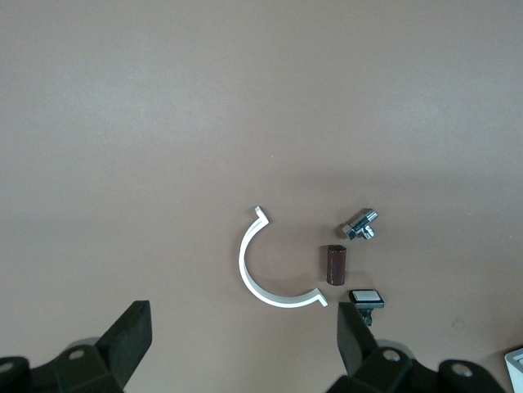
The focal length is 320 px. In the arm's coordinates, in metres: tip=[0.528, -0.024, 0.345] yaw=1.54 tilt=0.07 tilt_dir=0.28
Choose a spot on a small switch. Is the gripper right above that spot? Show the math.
Small switch: at (365, 298)
Where the gripper would land: (252, 204)
Offset right in the image ≈ 0.183 m
Offset up in the image ≈ -0.159 m
Image right, in the arm's axes = (cos(yaw), sin(yaw)) = (cos(1.54), sin(1.54)) = (0.031, 1.000)
Image up, in the arm's axes = (-sin(yaw), cos(yaw)) = (-1.000, 0.031)
Move = offset right * image right + offset up * image up = 0.183 * (0.031, 1.000) + (-0.159) * (-1.000, 0.031) = (0.165, 0.178) m
Goal = tip + move = (0.528, -0.024) + (0.165, 0.178) = (0.693, 0.154) m
Length of the move = sqrt(0.165^2 + 0.178^2) = 0.243 m
Lined up (within 0.02 m)? 0.243 >= 0.02, so no
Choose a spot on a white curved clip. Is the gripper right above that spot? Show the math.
White curved clip: at (260, 292)
Where the gripper would land: (252, 204)
Offset right in the image ≈ 0.007 m
Offset up in the image ≈ -0.146 m
Image right, in the arm's axes = (cos(yaw), sin(yaw)) = (cos(1.54), sin(1.54)) = (0.031, 1.000)
Image up, in the arm's axes = (-sin(yaw), cos(yaw)) = (-1.000, 0.031)
Move = offset right * image right + offset up * image up = 0.007 * (0.031, 1.000) + (-0.146) * (-1.000, 0.031) = (0.146, 0.002) m
Goal = tip + move = (0.528, -0.024) + (0.146, 0.002) = (0.674, -0.022) m
Length of the move = sqrt(0.146^2 + 0.002^2) = 0.146 m
Lined up (within 0.02 m)? 0.146 >= 0.02, so no
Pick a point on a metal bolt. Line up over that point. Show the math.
Metal bolt: at (360, 223)
Where the gripper would land: (252, 204)
Offset right in the image ≈ 0.171 m
Offset up in the image ≈ -0.033 m
Image right, in the arm's axes = (cos(yaw), sin(yaw)) = (cos(1.54), sin(1.54)) = (0.031, 1.000)
Image up, in the arm's axes = (-sin(yaw), cos(yaw)) = (-1.000, 0.031)
Move = offset right * image right + offset up * image up = 0.171 * (0.031, 1.000) + (-0.033) * (-1.000, 0.031) = (0.038, 0.170) m
Goal = tip + move = (0.528, -0.024) + (0.038, 0.170) = (0.566, 0.146) m
Length of the move = sqrt(0.038^2 + 0.170^2) = 0.174 m
Lined up before moving (within 0.02 m)? 0.174 >= 0.02, so no
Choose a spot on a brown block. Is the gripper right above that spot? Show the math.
Brown block: at (337, 266)
Where the gripper would land: (252, 204)
Offset right in the image ≈ 0.133 m
Offset up in the image ≈ -0.101 m
Image right, in the arm's axes = (cos(yaw), sin(yaw)) = (cos(1.54), sin(1.54)) = (0.031, 1.000)
Image up, in the arm's axes = (-sin(yaw), cos(yaw)) = (-1.000, 0.031)
Move = offset right * image right + offset up * image up = 0.133 * (0.031, 1.000) + (-0.101) * (-1.000, 0.031) = (0.105, 0.130) m
Goal = tip + move = (0.528, -0.024) + (0.105, 0.130) = (0.633, 0.106) m
Length of the move = sqrt(0.105^2 + 0.130^2) = 0.167 m
Lined up (within 0.02 m)? 0.167 >= 0.02, so no
